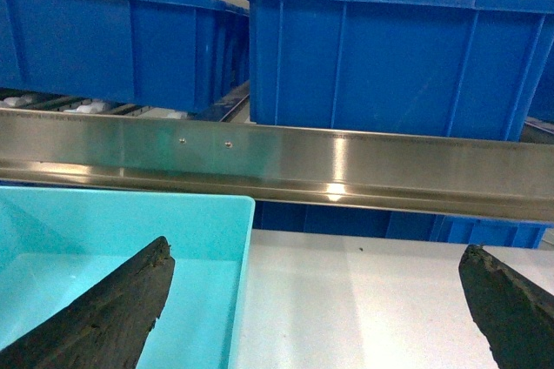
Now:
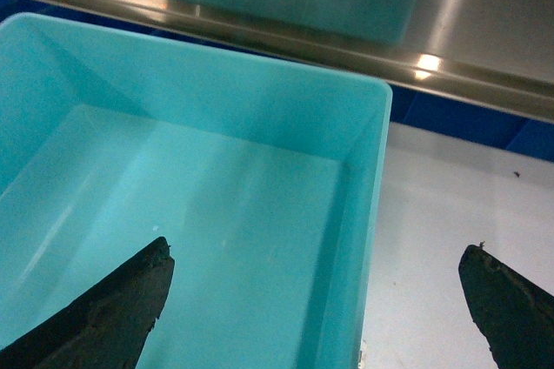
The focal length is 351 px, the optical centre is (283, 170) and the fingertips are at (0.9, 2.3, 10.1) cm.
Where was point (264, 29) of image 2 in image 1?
[171, 178]
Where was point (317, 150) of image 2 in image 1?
[218, 255]
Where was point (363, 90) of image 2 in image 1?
[236, 204]
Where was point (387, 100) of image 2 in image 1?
[252, 207]
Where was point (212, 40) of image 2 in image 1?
[134, 190]
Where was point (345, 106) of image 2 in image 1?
[230, 217]
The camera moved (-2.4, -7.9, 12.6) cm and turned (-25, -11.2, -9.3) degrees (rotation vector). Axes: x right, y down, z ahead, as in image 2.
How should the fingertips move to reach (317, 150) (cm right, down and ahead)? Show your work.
Match in image 1: (218, 255)
Lens distortion: small
Corrected for the turn = (218, 255) rotated by (25, 11.2, 9.3) degrees = (288, 94)
Parallax in y = 94 - 150 = -56 px
Pixels from centre = 94 - 170 = -76 px
Depth = (focal length * move down - pixels from centre * move ahead) / parallax = (351 * (-7.9) - (-76) * 12.6) / (-56) = (-2772.9 - (-957.6)) / (-56) = -1815.3 / (-56) = 32.4 cm
Right of the camera = (x - centre x) * depth / focal length = (317 - 283) * 32.4 / 351 = 3.1 cm
Down from the camera = (y - centre y) * depth / focal length = (150 - 170) * 32.4 / 351 = -1.8 cm
From the fingertips = (right, down, depth) - fingertips = (3.1, -1.8, 32.4) - (0.9, 2.3, 10.1) = (2.2, -4.1, 22.3) cm
If I closed now, would that point be between the fingertips? no
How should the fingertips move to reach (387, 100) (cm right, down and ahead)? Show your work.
Match in image 1: (252, 207)
Lens distortion: small
Corrected for the turn = (252, 207) rotated by (25, 11.2, 9.3) degrees = (329, 49)
Parallax in x = 329 - 387 = -58 px
Pixels from centre = 329 - 283 = 46 px
Depth = (focal length * move right - pixels from centre * move ahead) / parallax = (351 * (-2.4) - 46 * 12.6) / (-58) = (-842.4 - 579.6) / (-58) = -1422 / (-58) = 24.5 cm
Right of the camera = (x - centre x) * depth / focal length = (387 - 283) * 24.5 / 351 = 7.3 cm
Down from the camera = (y - centre y) * depth / focal length = (100 - 170) * 24.5 / 351 = -4.9 cm
From the fingertips = (right, down, depth) - fingertips = (7.3, -4.9, 24.5) - (0.9, 2.3, 10.1) = (6.4, -7.2, 14.4) cm
If I closed now, would that point be between the fingertips? no
